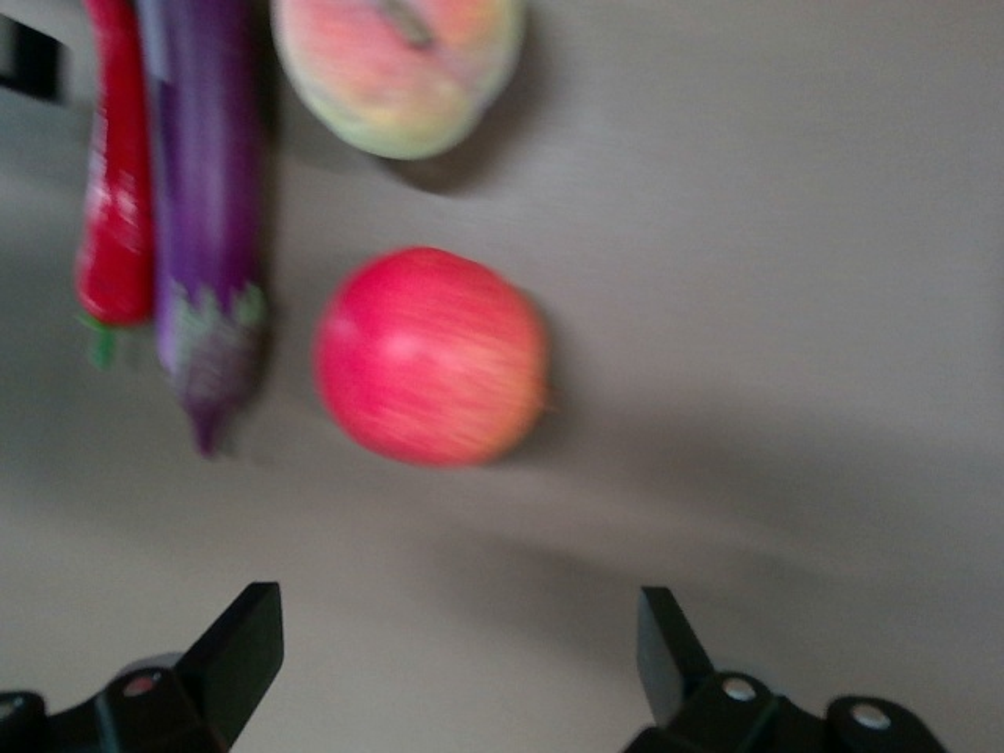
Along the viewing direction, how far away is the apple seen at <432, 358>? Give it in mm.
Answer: Maybe 187 mm.
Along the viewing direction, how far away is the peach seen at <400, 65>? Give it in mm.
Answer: Maybe 182 mm.
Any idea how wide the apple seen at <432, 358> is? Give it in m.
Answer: Maybe 0.076 m.
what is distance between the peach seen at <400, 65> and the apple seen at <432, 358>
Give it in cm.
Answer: It comes to 8.9 cm.
